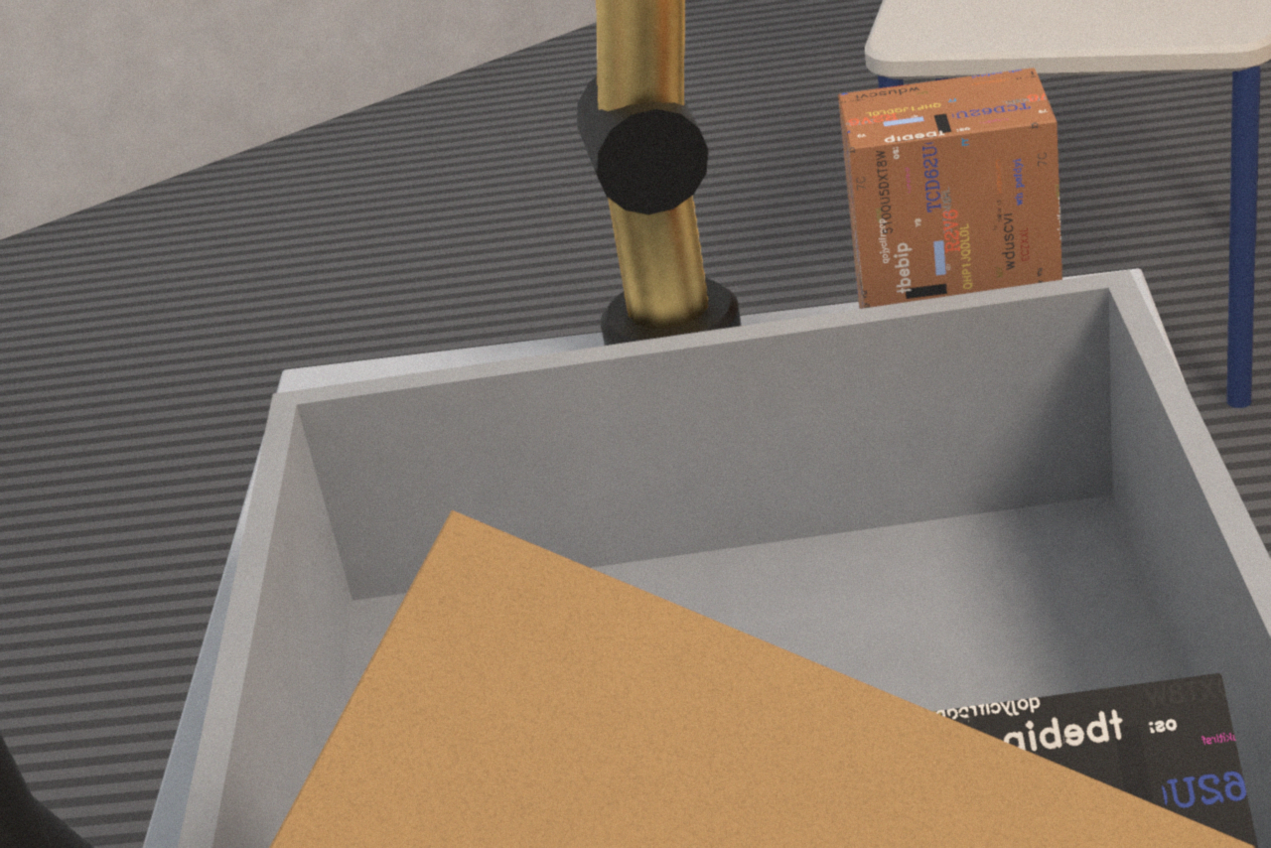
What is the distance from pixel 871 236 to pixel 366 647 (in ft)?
1.027

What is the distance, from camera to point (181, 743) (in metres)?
0.938

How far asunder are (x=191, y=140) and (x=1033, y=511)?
257.9 cm

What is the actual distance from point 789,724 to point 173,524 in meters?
2.013

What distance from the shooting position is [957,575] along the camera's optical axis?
37.48 inches

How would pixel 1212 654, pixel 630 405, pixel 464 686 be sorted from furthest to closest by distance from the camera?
pixel 630 405 → pixel 1212 654 → pixel 464 686

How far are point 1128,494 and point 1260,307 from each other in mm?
1710

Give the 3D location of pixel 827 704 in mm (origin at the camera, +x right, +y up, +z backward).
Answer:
(56, -82, -595)

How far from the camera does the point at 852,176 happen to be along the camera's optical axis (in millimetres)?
966

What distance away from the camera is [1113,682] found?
2.876 feet

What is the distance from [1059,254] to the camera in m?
0.990

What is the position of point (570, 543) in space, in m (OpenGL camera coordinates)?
(-0.032, -0.058, -0.990)

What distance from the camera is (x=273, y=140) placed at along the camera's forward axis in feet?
11.190

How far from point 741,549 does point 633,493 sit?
63mm

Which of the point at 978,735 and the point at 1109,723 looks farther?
the point at 1109,723

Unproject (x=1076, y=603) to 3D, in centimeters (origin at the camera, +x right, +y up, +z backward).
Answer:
(20.0, -8.1, -92.3)

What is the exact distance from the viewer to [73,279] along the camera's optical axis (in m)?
3.094

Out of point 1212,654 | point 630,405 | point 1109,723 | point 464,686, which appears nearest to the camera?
point 464,686

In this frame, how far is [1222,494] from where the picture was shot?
785 mm

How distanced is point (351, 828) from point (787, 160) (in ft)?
8.547

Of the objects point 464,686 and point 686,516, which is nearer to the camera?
point 464,686

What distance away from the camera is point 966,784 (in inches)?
23.14
